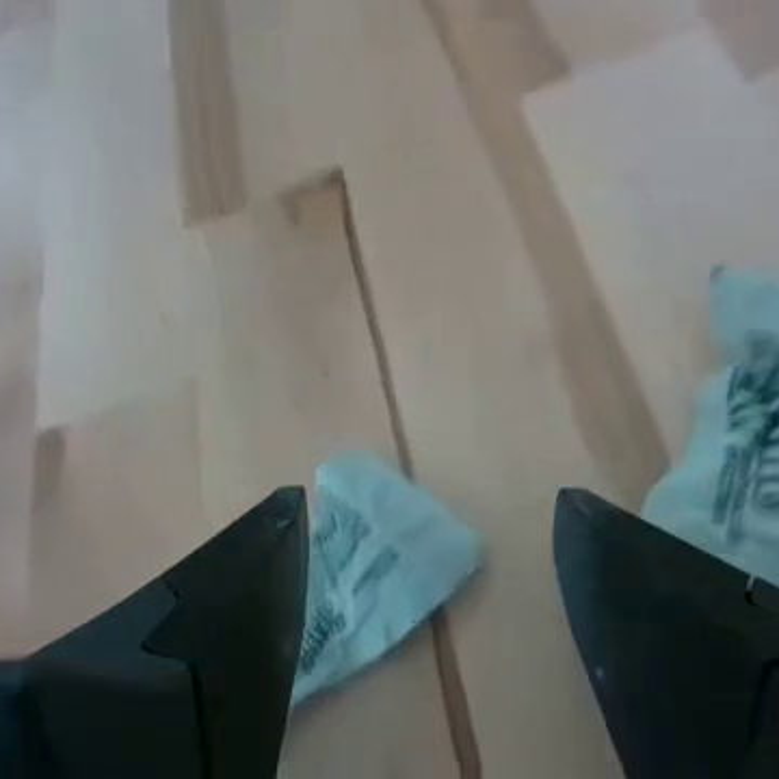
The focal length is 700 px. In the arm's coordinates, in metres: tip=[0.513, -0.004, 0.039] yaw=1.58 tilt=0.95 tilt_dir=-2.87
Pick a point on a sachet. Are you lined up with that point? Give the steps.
Sachet: pixel (407, 552)
Going straight down, the gripper lands at: (448, 537)
Gap right in the picture: about -0.006 m
Gap up in the picture: about -0.002 m
Picture right, in the arm's axes = (cos(yaw), sin(yaw)) = (cos(1.58), sin(1.58)) = (-0.009, 1.000)
Picture up, in the arm's axes = (-sin(yaw), cos(yaw)) = (-1.000, -0.009)
Move = gap right * picture right + gap up * picture up = -0.006 * (-0.009, 1.000) + (-0.002) * (-1.000, -0.009) = (0.002, -0.006) m
Goal = tip + move = (0.513, -0.004) + (0.002, -0.006) = (0.515, -0.010) m
Distance to move = sqrt(0.002^2 + (-0.006)^2) = 0.006 m
Lined up (within 0.02 m)? 0.006 < 0.02, so yes
